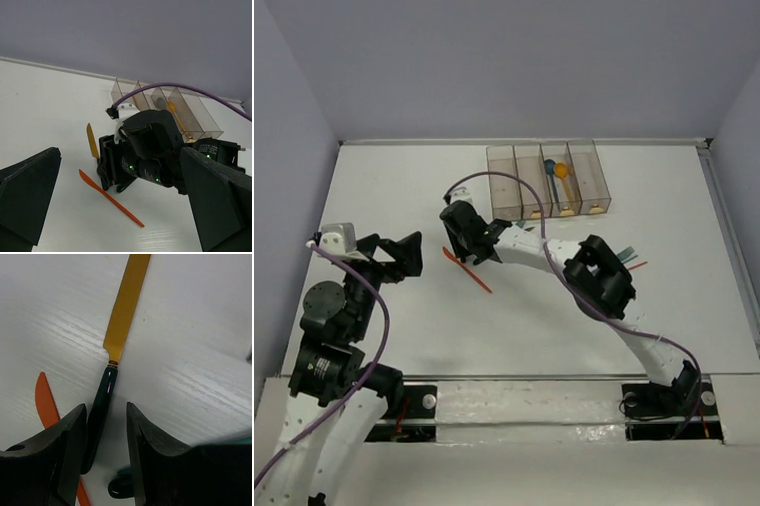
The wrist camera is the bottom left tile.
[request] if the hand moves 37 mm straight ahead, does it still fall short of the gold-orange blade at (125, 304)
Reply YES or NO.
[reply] YES
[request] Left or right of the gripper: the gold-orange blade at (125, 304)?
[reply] Going by the photo, right.
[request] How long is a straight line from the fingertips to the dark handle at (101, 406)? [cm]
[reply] 0.4 cm.
